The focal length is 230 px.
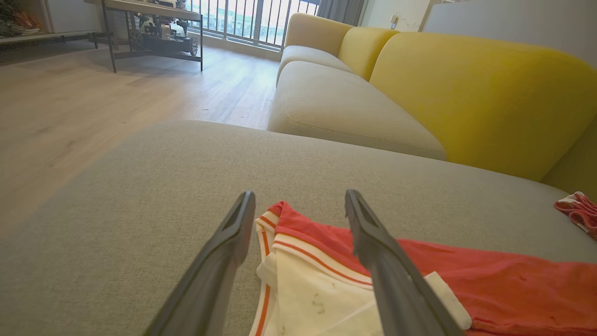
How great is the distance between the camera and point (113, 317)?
15.1cm

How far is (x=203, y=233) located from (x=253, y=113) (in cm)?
142.3

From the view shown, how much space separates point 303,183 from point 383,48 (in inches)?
61.98

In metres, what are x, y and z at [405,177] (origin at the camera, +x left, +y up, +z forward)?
(-0.177, 0.001, 0.380)

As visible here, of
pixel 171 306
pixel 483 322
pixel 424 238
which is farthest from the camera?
pixel 424 238

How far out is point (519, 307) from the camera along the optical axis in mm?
199

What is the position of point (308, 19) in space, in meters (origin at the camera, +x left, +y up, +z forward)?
(-0.104, 1.787, 2.533)

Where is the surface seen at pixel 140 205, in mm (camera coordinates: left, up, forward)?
(164, -28, 233)

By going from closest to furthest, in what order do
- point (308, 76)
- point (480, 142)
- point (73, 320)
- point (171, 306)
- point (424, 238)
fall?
point (171, 306) → point (73, 320) → point (424, 238) → point (480, 142) → point (308, 76)

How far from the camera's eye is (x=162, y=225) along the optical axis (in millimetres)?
217

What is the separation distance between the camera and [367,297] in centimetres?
17.1

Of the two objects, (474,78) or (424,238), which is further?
(474,78)

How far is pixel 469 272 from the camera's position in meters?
0.218

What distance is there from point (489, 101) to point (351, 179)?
24.37 inches

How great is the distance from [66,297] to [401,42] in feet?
5.209

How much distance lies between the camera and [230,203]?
25.5cm

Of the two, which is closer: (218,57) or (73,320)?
(73,320)

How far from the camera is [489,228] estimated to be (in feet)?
1.008

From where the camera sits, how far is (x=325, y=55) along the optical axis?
2132mm

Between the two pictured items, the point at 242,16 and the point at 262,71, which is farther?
the point at 242,16

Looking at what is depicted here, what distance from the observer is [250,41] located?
11.778 ft

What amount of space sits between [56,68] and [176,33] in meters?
1.462

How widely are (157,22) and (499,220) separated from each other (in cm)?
323.2
